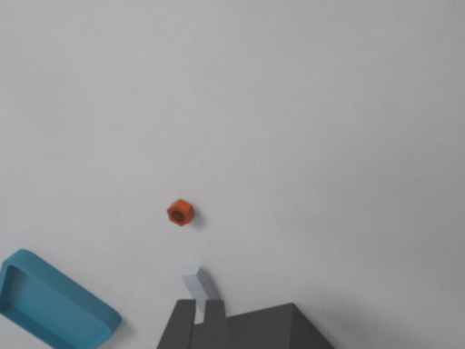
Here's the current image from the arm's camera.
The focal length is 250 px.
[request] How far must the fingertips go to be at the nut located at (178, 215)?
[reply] approx. 6 cm
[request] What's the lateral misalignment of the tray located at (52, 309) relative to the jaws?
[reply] 18 cm left
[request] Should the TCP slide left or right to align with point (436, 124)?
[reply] right
